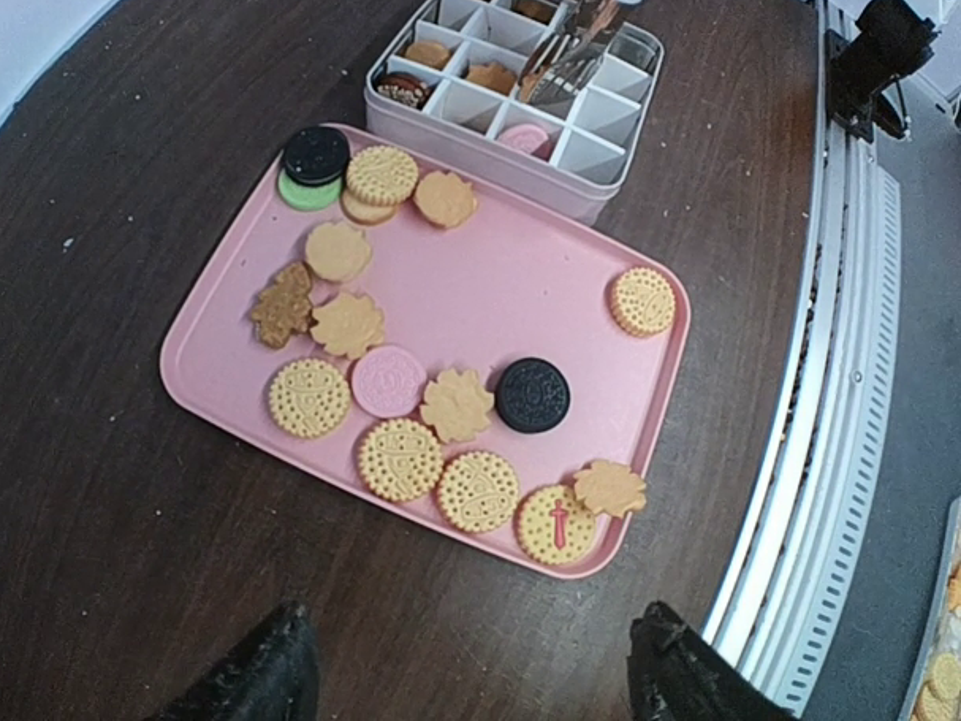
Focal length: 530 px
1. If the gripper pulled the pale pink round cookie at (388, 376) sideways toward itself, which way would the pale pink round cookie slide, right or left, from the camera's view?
Right.
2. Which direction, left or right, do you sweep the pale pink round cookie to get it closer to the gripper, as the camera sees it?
Right.
